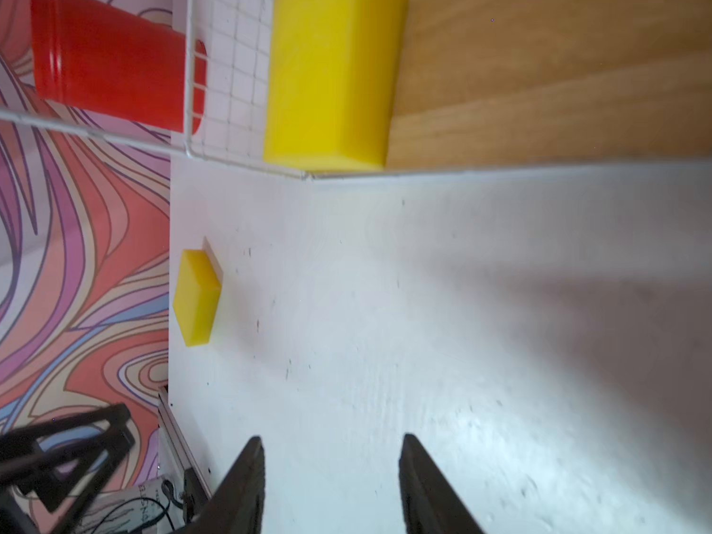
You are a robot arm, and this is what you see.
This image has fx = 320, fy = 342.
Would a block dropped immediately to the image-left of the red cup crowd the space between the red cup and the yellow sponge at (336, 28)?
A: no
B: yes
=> A
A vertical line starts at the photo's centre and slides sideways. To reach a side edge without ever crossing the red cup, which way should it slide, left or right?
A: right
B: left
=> A
